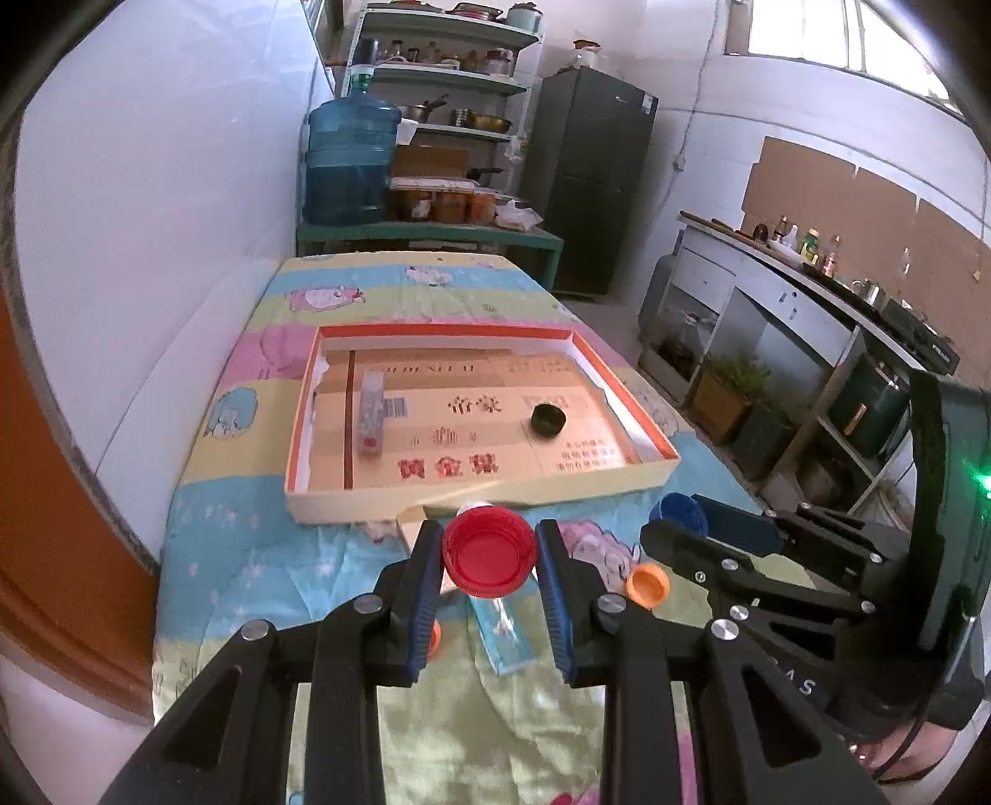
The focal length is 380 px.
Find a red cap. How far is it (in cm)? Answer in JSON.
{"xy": [488, 550], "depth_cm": 12.0}
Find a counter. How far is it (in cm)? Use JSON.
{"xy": [248, 558], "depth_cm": 19.4}
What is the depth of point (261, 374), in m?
0.336
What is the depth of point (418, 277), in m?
0.611
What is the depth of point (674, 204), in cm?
179.6
